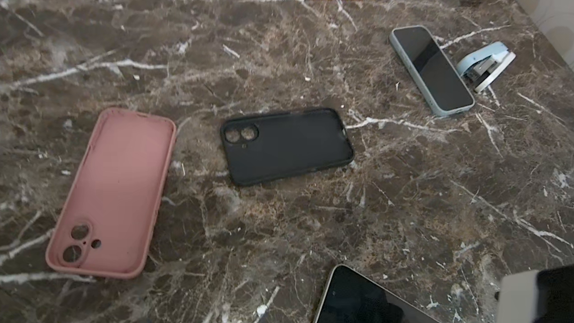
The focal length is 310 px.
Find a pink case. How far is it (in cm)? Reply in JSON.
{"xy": [112, 203], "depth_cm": 27.8}
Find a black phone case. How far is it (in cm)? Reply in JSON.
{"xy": [300, 142], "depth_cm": 35.4}
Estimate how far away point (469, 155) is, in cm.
40.9
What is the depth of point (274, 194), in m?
0.321
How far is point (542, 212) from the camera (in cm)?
39.5
